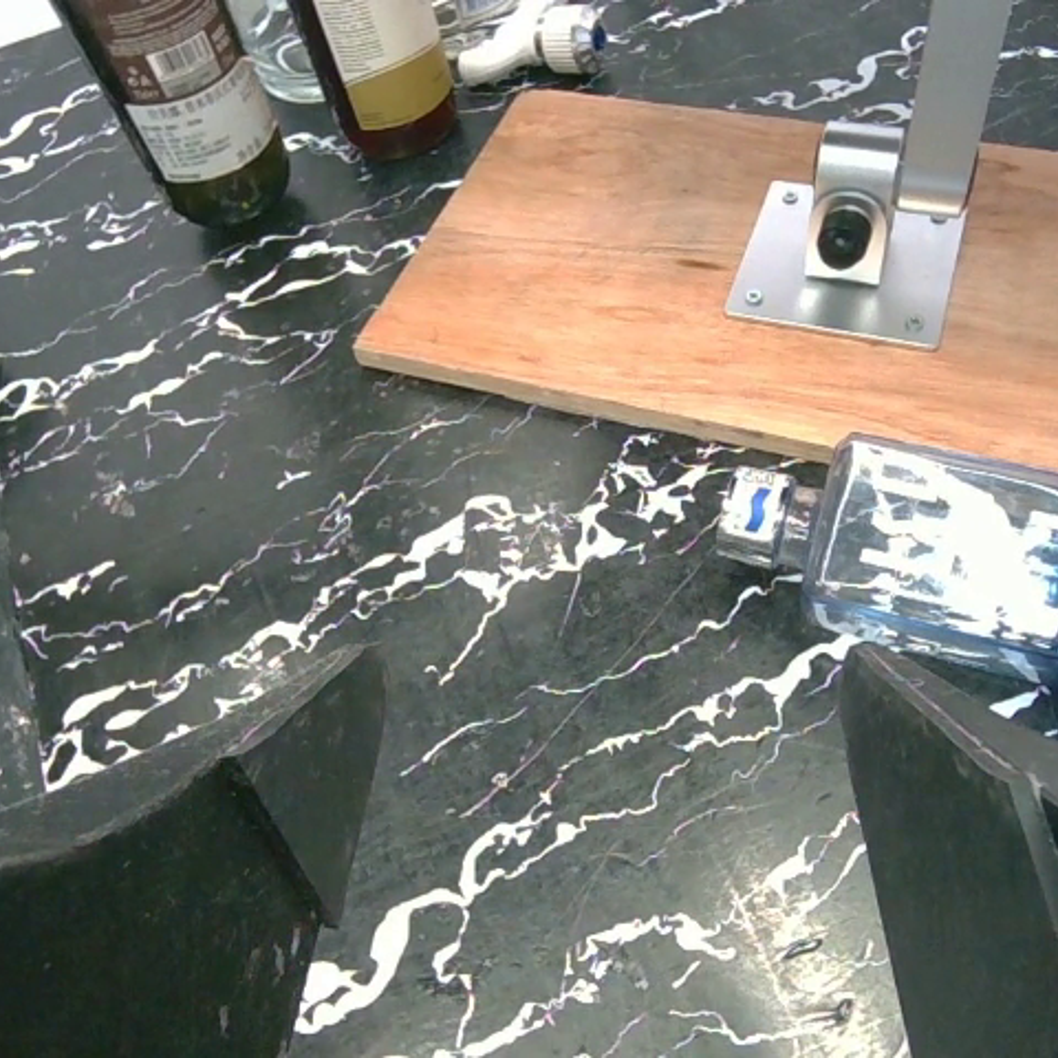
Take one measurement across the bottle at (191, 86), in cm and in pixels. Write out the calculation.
Real span ≈ 7.5 cm
Edges: (122, 126), (245, 57)
Apparent span = √((245 - 122)² + (126 - 57)²) = 141 px
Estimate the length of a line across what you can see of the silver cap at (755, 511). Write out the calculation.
Real span ≈ 3.2 cm
Edges: (743, 561), (765, 471)
Apparent span = √((765 - 743)² + (561 - 471)²) = 93 px
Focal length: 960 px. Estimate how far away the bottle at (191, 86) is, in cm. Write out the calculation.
Depth = focal length · real span / apparent span = 960 · 7.5 / 141 = 51.1 cm
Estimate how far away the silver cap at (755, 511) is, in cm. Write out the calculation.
Depth = focal length · real span / apparent span = 960 · 3.2 / 93 = 33.0 cm
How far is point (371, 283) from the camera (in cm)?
51.2
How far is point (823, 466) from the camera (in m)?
0.42
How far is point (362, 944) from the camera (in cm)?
33.1
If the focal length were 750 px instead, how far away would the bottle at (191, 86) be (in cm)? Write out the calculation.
Depth = focal length · real span / apparent span = 750 · 7.5 / 141 = 39.9 cm
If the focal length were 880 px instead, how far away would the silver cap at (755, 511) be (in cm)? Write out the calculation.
Depth = focal length · real span / apparent span = 880 · 3.2 / 93 = 30.3 cm
